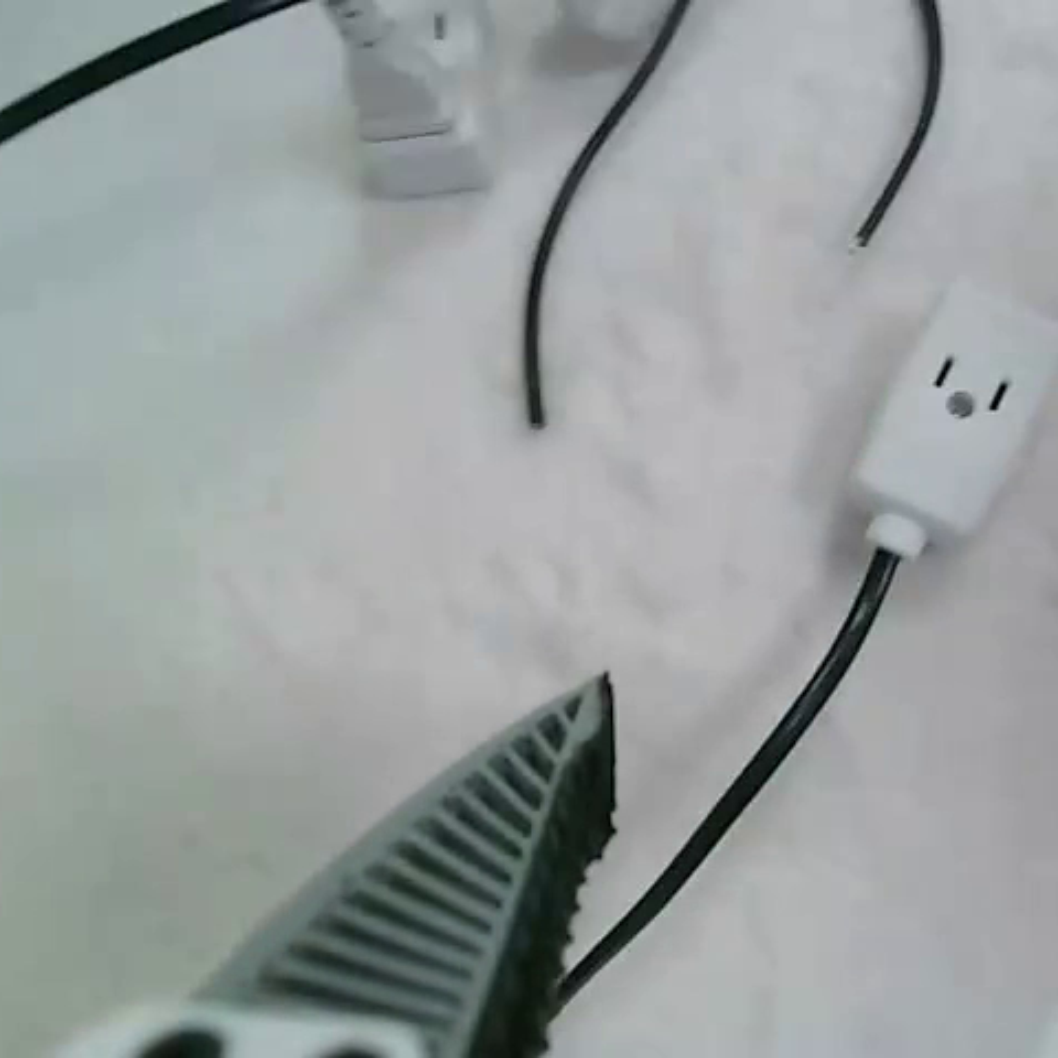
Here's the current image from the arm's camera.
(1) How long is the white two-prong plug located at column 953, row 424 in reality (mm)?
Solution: 62 mm
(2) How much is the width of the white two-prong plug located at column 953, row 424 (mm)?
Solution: 31 mm
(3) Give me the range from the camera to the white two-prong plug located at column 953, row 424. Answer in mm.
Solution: 218 mm
